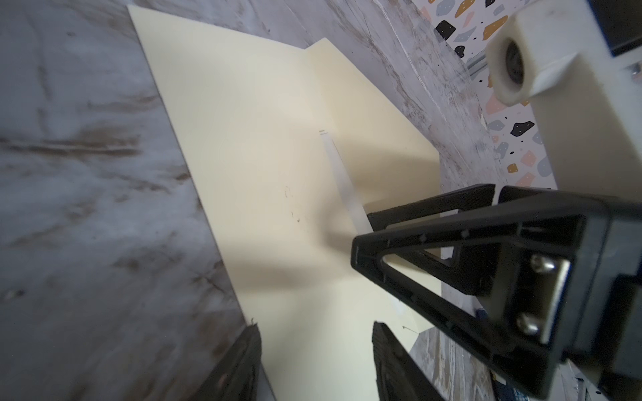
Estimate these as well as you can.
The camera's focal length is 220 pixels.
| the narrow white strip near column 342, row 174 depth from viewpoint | 158 mm. |
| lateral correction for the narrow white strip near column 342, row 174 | Right. |
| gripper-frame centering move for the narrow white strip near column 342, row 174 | 20 mm right / 39 mm up. |
